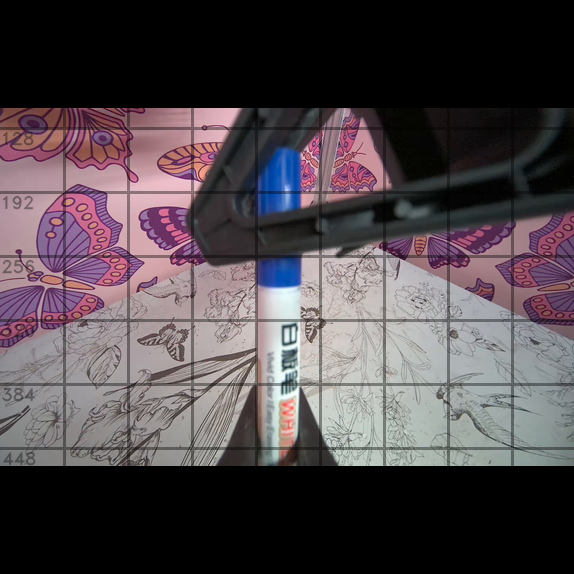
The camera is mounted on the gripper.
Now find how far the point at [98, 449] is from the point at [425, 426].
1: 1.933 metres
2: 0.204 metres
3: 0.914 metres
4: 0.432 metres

4

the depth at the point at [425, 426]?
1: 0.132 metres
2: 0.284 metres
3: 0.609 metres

2

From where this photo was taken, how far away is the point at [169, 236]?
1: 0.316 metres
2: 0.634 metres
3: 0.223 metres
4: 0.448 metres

4

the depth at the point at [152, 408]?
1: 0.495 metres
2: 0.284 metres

2

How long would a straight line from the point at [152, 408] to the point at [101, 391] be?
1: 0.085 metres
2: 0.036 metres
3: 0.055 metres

1

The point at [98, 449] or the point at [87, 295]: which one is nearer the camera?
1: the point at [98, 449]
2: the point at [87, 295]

1

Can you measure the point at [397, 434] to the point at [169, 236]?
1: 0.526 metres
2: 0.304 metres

1

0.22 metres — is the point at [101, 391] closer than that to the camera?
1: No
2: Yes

1

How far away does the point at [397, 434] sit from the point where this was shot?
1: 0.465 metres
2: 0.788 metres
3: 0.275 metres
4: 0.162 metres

3

